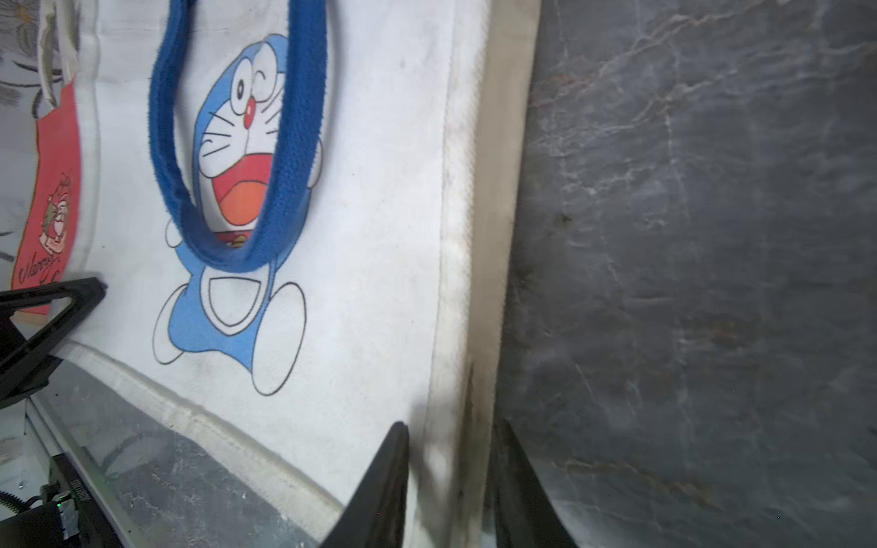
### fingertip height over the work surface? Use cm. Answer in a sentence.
The fingertips are 2.9 centimetres off the work surface.

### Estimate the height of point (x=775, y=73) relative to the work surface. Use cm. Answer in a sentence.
Relative to the work surface, the height of point (x=775, y=73) is 0.0 centimetres.

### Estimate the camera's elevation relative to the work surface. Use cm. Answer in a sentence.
The camera is 11.4 centimetres above the work surface.

